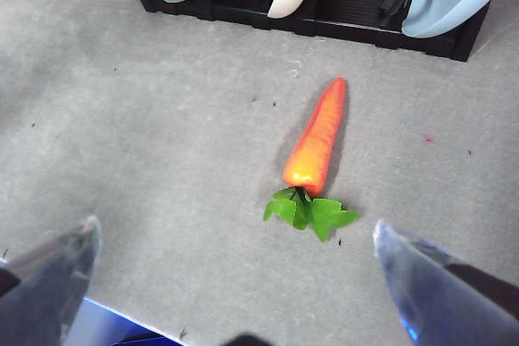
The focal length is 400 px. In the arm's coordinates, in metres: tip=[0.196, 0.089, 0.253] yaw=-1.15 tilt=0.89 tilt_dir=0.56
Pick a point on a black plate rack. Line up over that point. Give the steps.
Black plate rack: at (357, 1)
Spot straight below the gripper: (286, 322)
Offset right in the picture ≈ 0.101 m
Offset up in the picture ≈ 0.343 m
Picture right, in the arm's axes = (cos(yaw), sin(yaw)) = (cos(-1.15), sin(-1.15)) = (0.408, -0.913)
Picture up, in the arm's axes = (-sin(yaw), cos(yaw)) = (0.913, 0.408)
Move = offset right * picture right + offset up * picture up = 0.101 * (0.408, -0.913) + 0.343 * (0.913, 0.408) = (0.354, 0.048) m
Target = tip + move = (0.196, 0.089) + (0.354, 0.048) = (0.550, 0.137) m
Length of the move = sqrt(0.354^2 + 0.048^2) = 0.357 m
Lined up before the move (within 0.02 m)? 0.357 >= 0.02, so no
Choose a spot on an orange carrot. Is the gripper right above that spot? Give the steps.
Orange carrot: at (308, 163)
Spot straight below the gripper: (286, 322)
Offset right in the picture ≈ 0.029 m
Offset up in the picture ≈ 0.128 m
Picture right, in the arm's axes = (cos(yaw), sin(yaw)) = (cos(-1.15), sin(-1.15)) = (0.408, -0.913)
Picture up, in the arm's axes = (-sin(yaw), cos(yaw)) = (0.913, 0.408)
Move = offset right * picture right + offset up * picture up = 0.029 * (0.408, -0.913) + 0.128 * (0.913, 0.408) = (0.129, 0.026) m
Target = tip + move = (0.196, 0.089) + (0.129, 0.026) = (0.325, 0.115) m
Length of the move = sqrt(0.129^2 + 0.026^2) = 0.132 m
Lined up (within 0.02 m)? 0.132 >= 0.02, so no
